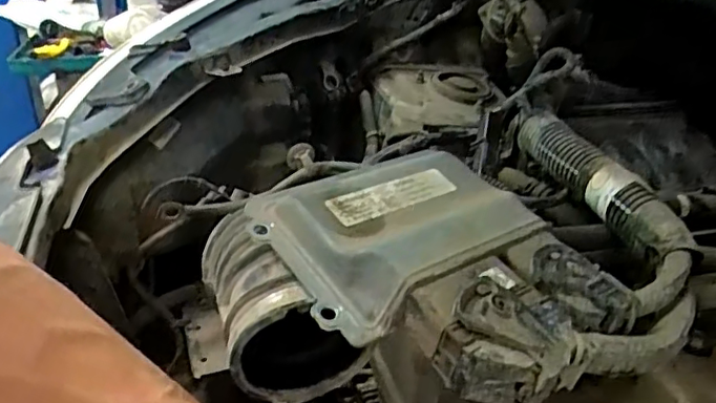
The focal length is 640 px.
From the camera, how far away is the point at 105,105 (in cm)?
72.9

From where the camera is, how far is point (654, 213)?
33.9 centimetres

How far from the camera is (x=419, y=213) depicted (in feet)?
1.037

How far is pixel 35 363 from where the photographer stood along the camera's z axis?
0.285 meters

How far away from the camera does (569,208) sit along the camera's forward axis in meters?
0.453

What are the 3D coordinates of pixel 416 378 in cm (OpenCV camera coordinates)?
(3.8, 11.5, 41.4)

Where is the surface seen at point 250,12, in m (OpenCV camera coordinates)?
(-0.147, -0.259, 0.871)

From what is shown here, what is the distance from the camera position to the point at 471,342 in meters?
0.247

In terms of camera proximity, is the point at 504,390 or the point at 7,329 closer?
the point at 504,390

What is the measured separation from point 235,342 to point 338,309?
0.171 ft

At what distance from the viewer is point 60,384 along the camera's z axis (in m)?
0.292

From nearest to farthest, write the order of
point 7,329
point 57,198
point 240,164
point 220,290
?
point 7,329 < point 220,290 < point 57,198 < point 240,164

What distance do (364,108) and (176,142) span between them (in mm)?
256

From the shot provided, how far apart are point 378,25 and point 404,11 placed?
0.044 meters

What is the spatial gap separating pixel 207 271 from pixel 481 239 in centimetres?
16.5

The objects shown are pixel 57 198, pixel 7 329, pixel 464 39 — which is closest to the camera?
pixel 7 329

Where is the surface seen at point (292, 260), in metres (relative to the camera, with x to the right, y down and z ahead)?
(-0.031, 0.028, 0.303)

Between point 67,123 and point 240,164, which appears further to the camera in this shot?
point 240,164

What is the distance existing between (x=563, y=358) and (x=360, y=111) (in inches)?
25.65

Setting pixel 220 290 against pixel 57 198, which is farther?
pixel 57 198

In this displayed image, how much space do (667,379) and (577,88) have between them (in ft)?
0.767

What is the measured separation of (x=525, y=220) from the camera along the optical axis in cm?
31.4

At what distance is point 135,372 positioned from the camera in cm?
31.5
